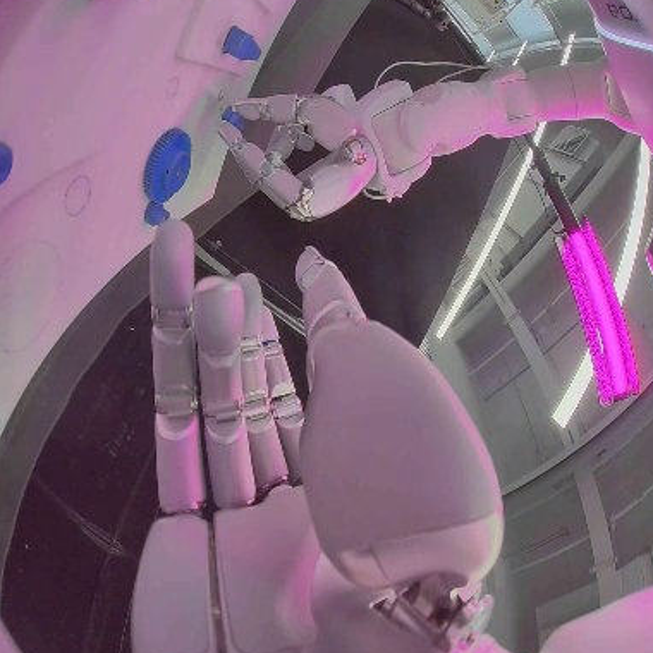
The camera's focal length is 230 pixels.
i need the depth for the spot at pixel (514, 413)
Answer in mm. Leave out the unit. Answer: 1893
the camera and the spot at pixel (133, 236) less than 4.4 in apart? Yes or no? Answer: No.
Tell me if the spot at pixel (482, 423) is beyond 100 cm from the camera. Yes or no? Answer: Yes.
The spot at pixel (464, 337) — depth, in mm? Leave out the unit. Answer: 2801
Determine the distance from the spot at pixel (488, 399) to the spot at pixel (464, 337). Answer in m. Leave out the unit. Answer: 0.794
